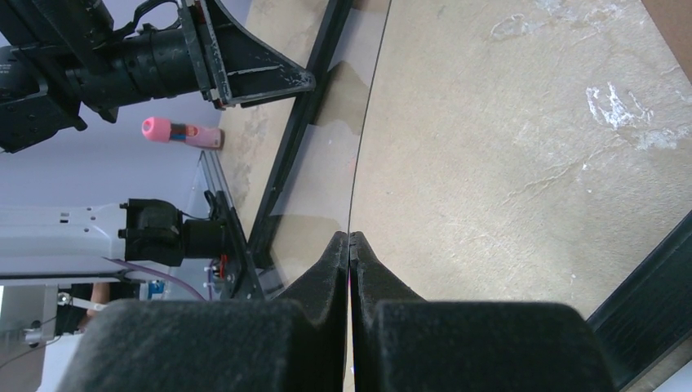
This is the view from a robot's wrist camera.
Between the spot at pixel (333,120) and the spot at pixel (283,207), the one that lies farther from the camera is the spot at pixel (283,207).
The distance from the camera to the spot at pixel (299,294) is 8.2 cm.
The spot at pixel (516,41) has a depth from the camera of 20.0 cm.
The depth at the spot at pixel (328,100) is 36.5 cm.
The real-world distance between the spot at pixel (516,41) and the spot at pixel (80,291) is approximately 138.8 cm.
In this photo, of the spot at pixel (467,269) and the spot at pixel (80,291), the one closer to the camera is the spot at pixel (467,269).
